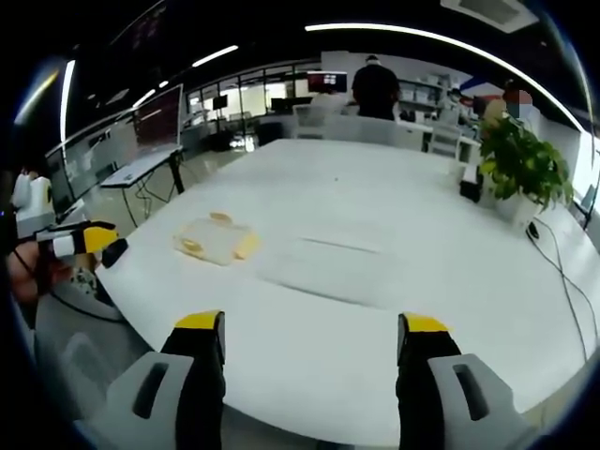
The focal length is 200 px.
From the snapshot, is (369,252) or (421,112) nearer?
(369,252)

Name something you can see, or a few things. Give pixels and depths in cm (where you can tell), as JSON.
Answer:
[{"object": "clear plastic food container", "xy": [214, 240]}, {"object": "white table", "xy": [375, 215], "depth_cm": 42.4}, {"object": "potted plant", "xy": [520, 169]}]

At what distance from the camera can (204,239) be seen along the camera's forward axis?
1.227 feet

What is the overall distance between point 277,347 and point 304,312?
0.059 m

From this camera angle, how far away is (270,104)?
4773mm

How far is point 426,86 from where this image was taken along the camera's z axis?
3.609 metres

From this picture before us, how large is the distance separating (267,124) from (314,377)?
5097 millimetres

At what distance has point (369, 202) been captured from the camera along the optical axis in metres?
0.471

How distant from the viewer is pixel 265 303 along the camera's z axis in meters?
0.257

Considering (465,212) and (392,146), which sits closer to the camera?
(465,212)

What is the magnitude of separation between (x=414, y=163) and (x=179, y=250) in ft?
2.915

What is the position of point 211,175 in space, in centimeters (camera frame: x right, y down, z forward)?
(-38.4, -20.7, 69.9)

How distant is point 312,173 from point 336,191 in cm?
15.0

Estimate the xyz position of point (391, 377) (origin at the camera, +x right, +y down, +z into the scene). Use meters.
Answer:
(0.093, 0.168, 0.162)

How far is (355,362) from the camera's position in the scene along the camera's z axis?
7.27 inches

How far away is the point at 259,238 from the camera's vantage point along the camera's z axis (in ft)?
1.224

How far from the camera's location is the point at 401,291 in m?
0.260

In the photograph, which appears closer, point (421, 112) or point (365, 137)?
point (365, 137)
